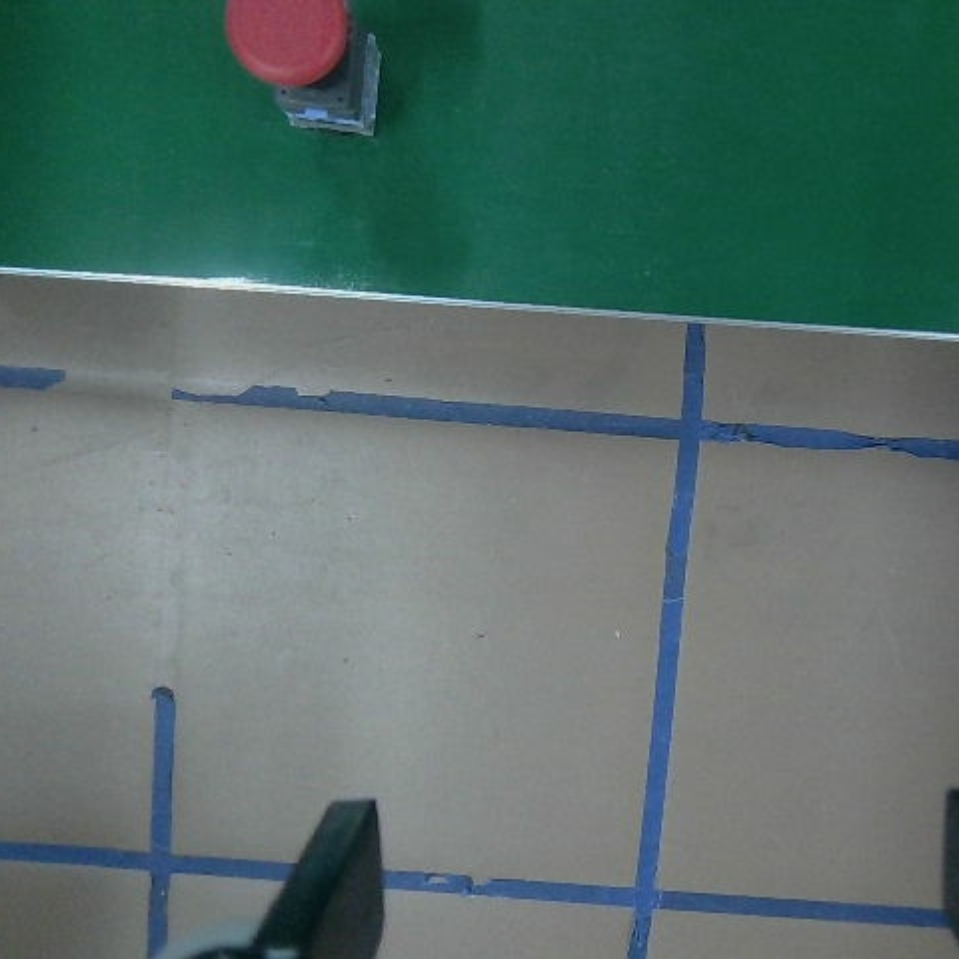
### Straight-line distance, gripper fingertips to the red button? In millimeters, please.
267

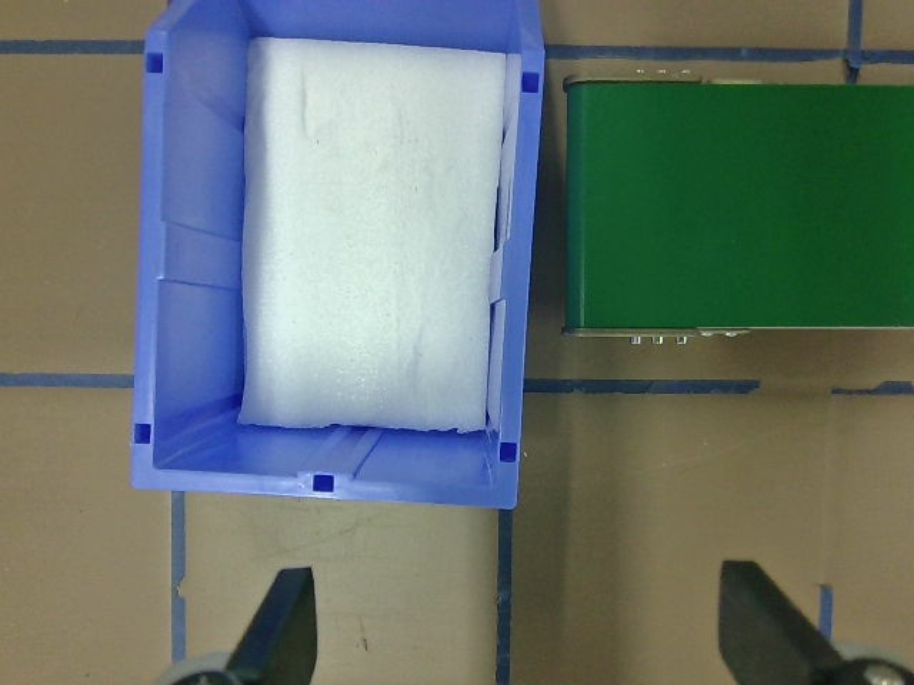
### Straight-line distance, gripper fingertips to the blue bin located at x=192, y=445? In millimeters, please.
277

